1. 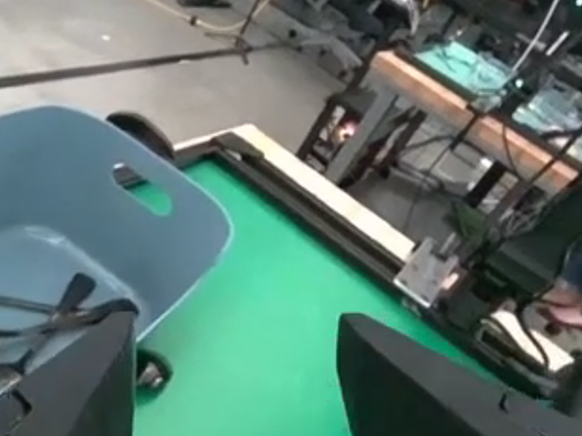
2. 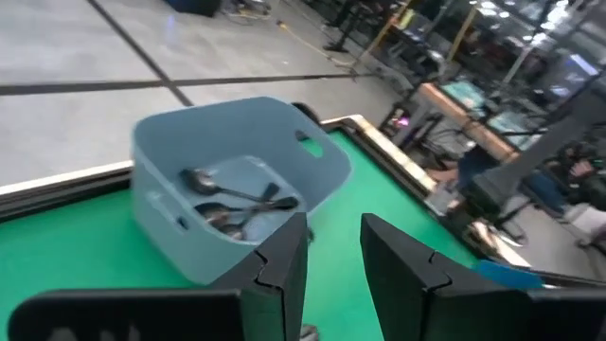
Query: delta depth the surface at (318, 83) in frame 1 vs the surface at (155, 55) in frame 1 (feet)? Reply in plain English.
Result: About 3.5 feet.
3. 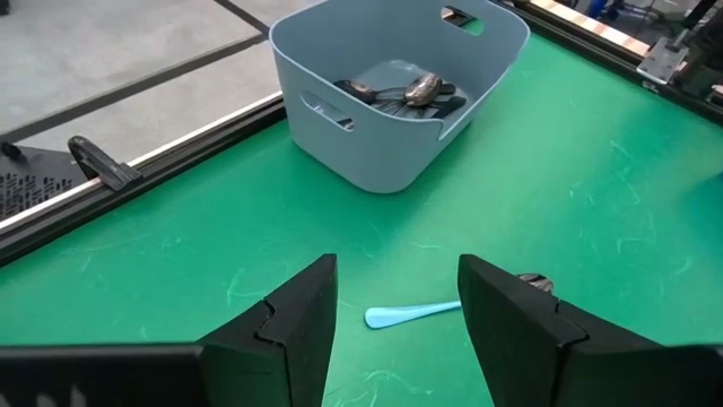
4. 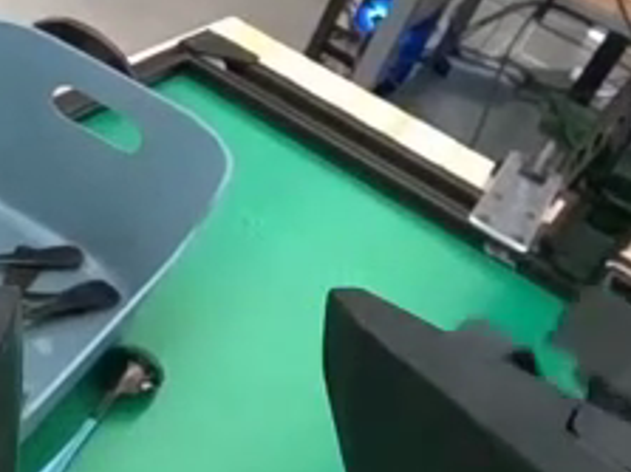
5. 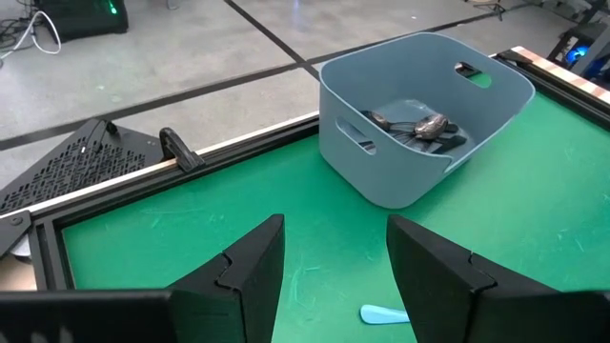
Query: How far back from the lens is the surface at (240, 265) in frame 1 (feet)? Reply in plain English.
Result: It's 2.1 feet away.
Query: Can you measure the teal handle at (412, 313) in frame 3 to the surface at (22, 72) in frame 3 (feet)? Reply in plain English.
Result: Close to 6.9 feet.
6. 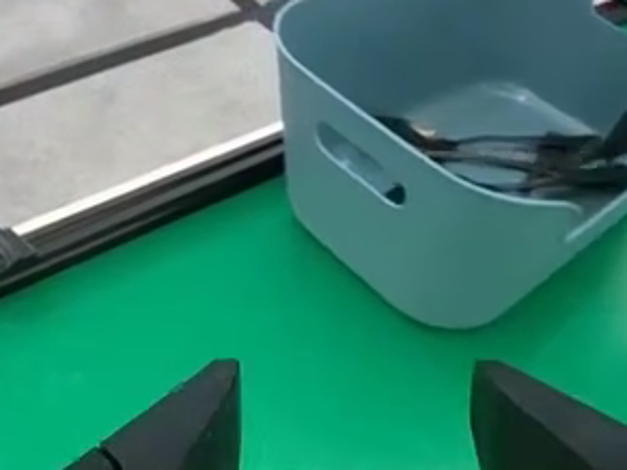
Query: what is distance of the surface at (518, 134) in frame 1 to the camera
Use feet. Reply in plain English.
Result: Somewhere near 6.5 feet.
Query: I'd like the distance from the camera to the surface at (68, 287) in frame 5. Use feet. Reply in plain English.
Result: It's roughly 0.8 feet from the lens.
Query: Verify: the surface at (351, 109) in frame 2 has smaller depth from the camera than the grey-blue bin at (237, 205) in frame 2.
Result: no
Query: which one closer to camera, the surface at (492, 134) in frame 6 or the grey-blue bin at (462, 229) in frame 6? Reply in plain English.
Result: Going with the grey-blue bin at (462, 229) in frame 6.
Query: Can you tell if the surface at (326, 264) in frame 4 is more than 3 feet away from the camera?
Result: no
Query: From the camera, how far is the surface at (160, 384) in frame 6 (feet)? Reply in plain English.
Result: 1.1 feet from the camera.
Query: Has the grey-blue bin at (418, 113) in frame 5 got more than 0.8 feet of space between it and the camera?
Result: yes
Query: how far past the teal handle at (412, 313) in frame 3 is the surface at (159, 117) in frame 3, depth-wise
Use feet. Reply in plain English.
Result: Approximately 4.0 feet.
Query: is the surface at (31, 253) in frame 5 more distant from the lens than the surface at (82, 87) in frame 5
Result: no
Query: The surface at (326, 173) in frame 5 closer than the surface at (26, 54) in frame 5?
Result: yes
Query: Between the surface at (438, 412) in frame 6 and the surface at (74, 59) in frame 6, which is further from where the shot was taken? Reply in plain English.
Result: Farther: the surface at (74, 59) in frame 6
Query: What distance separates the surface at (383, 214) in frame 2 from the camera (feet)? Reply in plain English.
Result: Looks like 2.0 feet.
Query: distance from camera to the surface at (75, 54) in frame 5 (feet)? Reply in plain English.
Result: 6.3 feet, roughly.
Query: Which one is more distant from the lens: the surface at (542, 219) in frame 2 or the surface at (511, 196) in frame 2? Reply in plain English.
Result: The surface at (542, 219) in frame 2 is deeper.
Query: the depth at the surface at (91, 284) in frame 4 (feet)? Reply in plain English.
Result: Approximately 1.7 feet.
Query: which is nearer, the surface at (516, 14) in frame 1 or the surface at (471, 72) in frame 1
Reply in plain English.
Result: the surface at (471, 72) in frame 1
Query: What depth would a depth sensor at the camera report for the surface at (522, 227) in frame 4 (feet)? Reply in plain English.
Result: Depth: 2.7 feet.
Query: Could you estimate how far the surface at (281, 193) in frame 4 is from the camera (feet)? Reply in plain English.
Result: Around 2.4 feet.
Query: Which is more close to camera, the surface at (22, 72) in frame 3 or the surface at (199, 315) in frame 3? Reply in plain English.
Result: The surface at (199, 315) in frame 3, by the look of it.
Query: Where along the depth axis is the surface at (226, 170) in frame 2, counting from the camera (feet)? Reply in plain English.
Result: The surface at (226, 170) in frame 2 sits about 1.6 feet away.
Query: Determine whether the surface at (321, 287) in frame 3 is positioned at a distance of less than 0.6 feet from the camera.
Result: yes
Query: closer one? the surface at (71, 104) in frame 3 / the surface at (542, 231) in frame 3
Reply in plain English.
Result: The surface at (542, 231) in frame 3 is closer to the camera.
